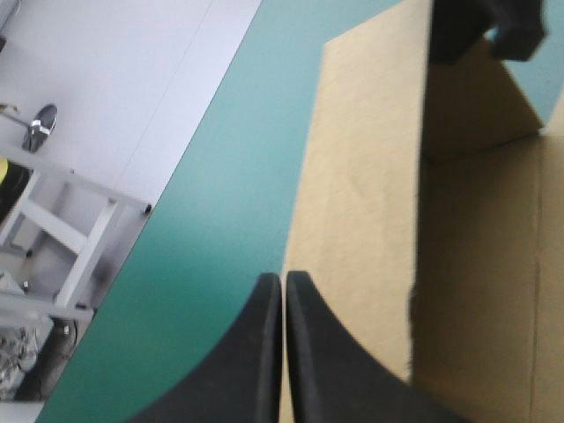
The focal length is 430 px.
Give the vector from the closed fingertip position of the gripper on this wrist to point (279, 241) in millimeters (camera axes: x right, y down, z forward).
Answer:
(0, 32, 410)

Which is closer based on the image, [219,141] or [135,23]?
[219,141]

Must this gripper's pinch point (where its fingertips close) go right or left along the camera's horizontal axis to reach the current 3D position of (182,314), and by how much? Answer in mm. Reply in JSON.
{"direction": "left", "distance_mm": 128}

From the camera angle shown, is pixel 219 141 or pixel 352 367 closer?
pixel 352 367

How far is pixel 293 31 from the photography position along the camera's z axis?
673 mm

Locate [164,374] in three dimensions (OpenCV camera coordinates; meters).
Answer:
(-0.145, 0.234, 0.558)

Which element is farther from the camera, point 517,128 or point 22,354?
point 22,354

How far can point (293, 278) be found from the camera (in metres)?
0.11

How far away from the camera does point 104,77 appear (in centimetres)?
304.7

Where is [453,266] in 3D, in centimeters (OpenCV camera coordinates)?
(15.5, 6.8, 38.8)

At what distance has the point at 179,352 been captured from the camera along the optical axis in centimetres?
55.7

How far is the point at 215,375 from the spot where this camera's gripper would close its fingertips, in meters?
0.05

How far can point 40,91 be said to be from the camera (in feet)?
12.18

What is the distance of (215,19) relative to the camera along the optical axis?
2456 millimetres

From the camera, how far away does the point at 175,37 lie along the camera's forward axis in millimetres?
2652

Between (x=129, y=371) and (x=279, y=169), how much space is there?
342mm

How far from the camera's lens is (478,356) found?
1.148 feet

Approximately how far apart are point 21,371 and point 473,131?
2.57 m

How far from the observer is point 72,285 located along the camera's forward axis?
213.3 centimetres

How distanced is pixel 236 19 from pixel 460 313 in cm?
223.1

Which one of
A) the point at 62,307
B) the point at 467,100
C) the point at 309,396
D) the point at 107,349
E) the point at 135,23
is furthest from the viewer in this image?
the point at 135,23

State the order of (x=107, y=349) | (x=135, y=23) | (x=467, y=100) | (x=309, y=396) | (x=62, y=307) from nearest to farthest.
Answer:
1. (x=309, y=396)
2. (x=467, y=100)
3. (x=107, y=349)
4. (x=62, y=307)
5. (x=135, y=23)

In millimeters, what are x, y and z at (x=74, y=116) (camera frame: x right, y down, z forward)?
(-1436, -516, 3095)

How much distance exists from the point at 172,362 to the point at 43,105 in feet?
11.73

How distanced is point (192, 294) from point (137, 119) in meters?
2.16

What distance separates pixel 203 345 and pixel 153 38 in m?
2.66

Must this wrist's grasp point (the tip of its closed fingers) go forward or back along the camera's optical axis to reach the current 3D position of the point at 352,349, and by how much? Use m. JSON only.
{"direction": "back", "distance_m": 0.041}
